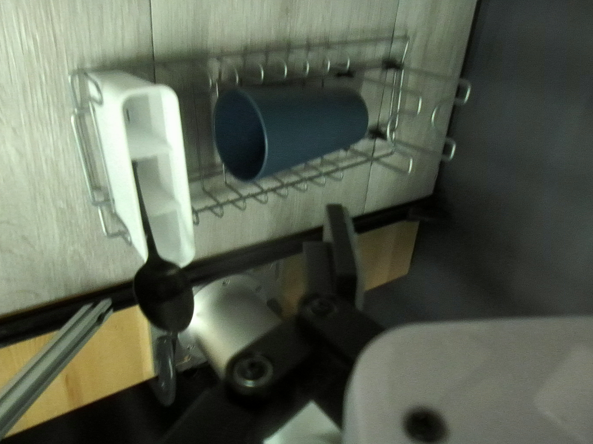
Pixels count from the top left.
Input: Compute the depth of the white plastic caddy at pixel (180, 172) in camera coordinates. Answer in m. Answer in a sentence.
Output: The white plastic caddy at pixel (180, 172) sits 0.352 meters from the camera.
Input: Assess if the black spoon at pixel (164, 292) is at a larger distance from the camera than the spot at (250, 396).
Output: yes
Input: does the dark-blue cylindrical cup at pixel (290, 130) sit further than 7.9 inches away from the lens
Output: yes
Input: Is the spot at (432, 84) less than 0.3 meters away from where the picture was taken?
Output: no
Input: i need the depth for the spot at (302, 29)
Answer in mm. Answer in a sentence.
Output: The distance between the lens and the spot at (302, 29) is 473 millimeters.
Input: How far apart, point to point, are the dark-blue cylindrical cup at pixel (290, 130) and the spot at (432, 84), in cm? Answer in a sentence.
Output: Measured point to point, the dark-blue cylindrical cup at pixel (290, 130) and the spot at (432, 84) are 32.2 centimeters apart.
